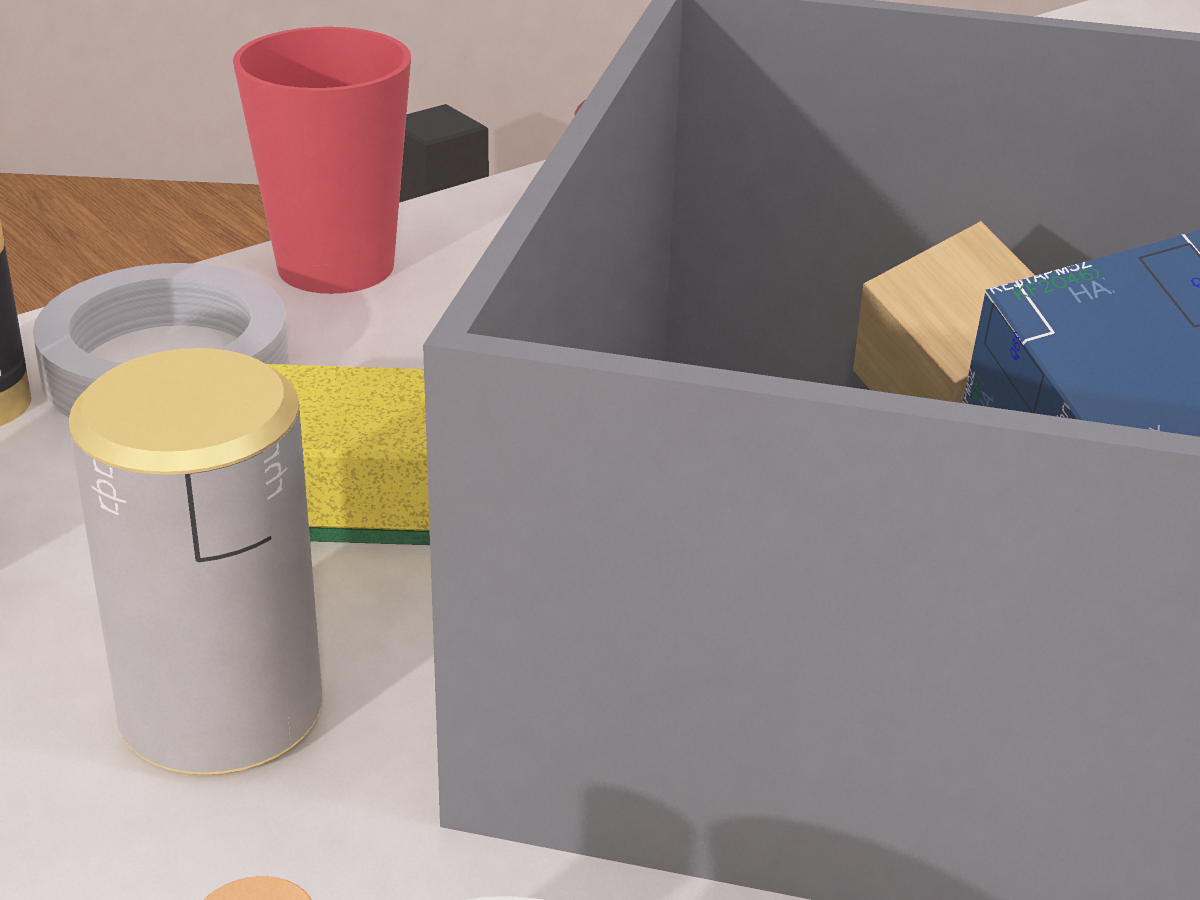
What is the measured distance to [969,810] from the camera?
49.6 cm

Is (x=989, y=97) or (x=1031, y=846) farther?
(x=989, y=97)

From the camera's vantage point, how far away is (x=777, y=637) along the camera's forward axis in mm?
480

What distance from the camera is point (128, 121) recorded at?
3.084 m

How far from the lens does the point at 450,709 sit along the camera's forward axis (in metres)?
0.522

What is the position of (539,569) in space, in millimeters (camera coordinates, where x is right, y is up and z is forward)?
(-16, -32, 487)

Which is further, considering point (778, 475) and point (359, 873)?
point (359, 873)

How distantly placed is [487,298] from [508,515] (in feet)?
0.191

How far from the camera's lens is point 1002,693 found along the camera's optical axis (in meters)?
0.472

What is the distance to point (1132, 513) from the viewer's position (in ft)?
1.423

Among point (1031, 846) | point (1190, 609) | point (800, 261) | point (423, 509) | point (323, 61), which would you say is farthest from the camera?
point (323, 61)

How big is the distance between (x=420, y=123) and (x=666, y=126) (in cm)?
188.7

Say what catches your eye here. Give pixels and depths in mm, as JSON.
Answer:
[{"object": "can", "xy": [201, 556], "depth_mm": 516}]

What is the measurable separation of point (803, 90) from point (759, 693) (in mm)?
299

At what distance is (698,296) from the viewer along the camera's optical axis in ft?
2.504

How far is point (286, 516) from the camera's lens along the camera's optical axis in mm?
530

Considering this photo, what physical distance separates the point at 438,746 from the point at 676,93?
11.93 inches

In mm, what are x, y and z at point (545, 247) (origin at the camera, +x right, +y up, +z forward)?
(-16, 60, 534)
